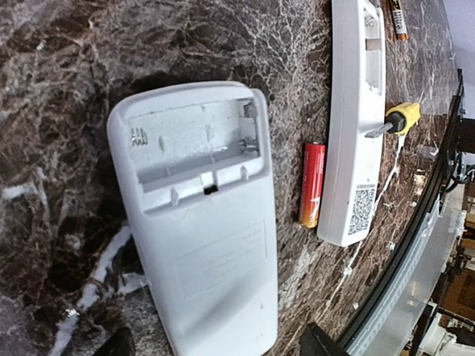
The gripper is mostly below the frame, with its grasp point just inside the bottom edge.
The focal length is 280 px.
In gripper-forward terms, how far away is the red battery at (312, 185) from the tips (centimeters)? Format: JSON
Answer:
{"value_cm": 6.1}
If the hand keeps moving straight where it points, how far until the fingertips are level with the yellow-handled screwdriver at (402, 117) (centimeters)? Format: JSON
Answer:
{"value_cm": 9.3}
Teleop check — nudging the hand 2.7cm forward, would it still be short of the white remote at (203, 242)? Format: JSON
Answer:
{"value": false}
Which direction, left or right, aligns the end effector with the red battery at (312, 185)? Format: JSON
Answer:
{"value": "right"}
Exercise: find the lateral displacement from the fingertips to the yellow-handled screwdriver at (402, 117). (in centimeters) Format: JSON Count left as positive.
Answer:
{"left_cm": -12.3}
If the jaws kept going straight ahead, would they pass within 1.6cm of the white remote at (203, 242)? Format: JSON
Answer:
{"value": false}
